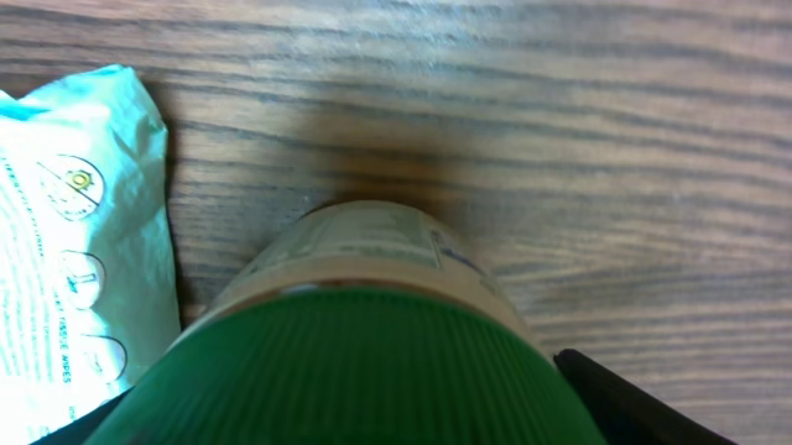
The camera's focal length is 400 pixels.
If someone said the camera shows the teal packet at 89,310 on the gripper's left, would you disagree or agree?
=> agree
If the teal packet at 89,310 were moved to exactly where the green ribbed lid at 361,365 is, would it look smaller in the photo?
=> no
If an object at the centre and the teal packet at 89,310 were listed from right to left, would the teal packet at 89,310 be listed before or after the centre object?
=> after
